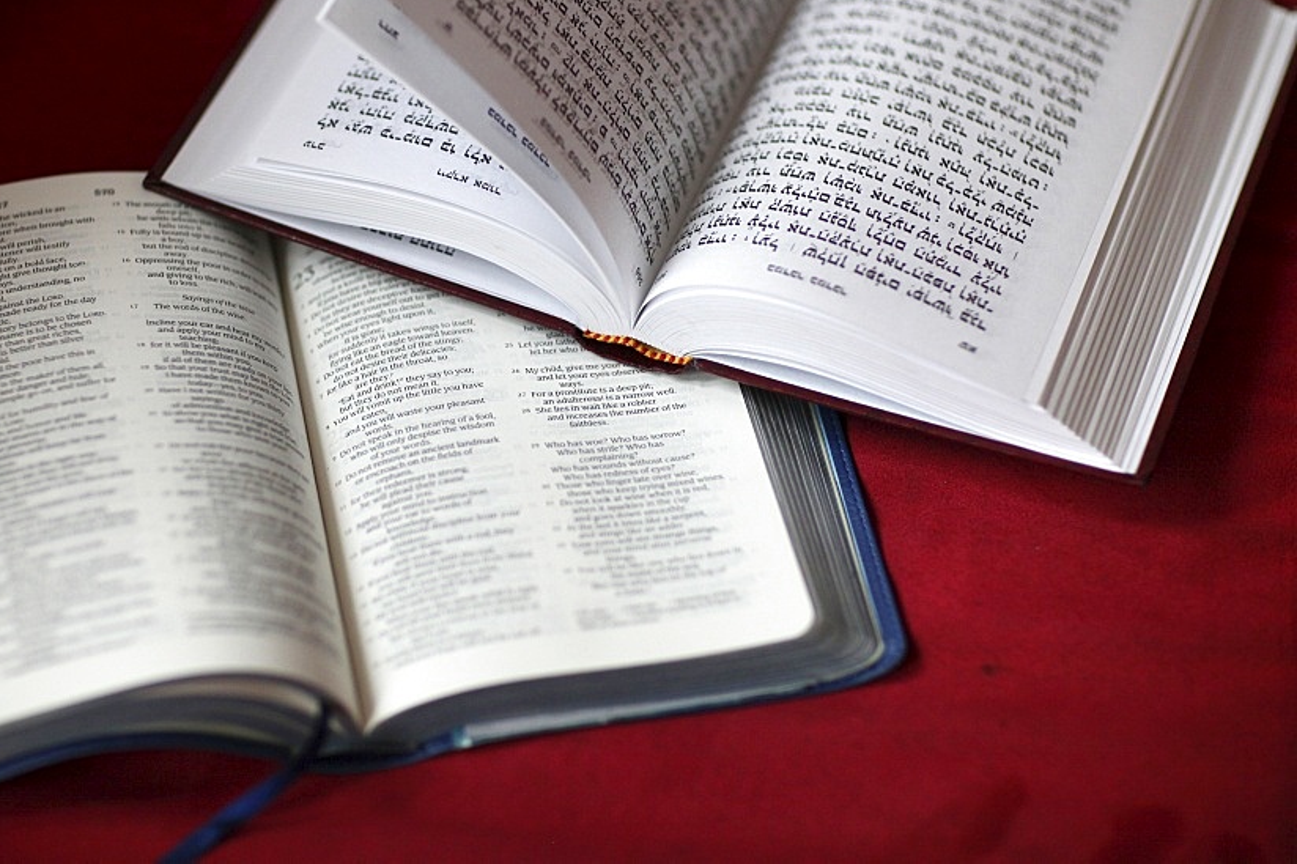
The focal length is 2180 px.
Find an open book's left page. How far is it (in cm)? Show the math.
Position in the image: (81, 457)
Edge pixels: (0, 188), (151, 683)
Size in pixels = √((151 - 0)² + (683 - 188)²) = 518 px
Physical size ≈ 13.4 cm
Distance = focal length × physical size / size in pixels = 2180 × 13.4 / 518 = 56.4 cm
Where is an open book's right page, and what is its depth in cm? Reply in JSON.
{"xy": [938, 134], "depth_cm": 62.6}
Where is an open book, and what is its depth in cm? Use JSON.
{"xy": [268, 504], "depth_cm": 56.7}
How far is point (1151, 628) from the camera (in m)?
0.580
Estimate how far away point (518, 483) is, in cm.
58.7
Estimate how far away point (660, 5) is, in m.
0.639
